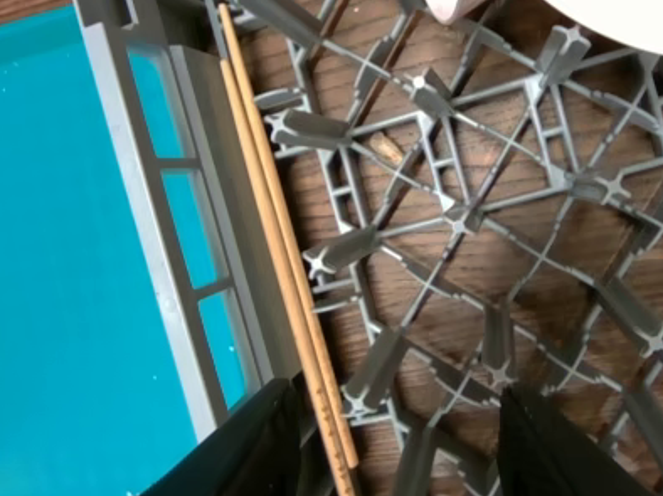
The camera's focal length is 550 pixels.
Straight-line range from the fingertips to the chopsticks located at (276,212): 18.5cm.
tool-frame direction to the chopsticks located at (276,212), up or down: Down.
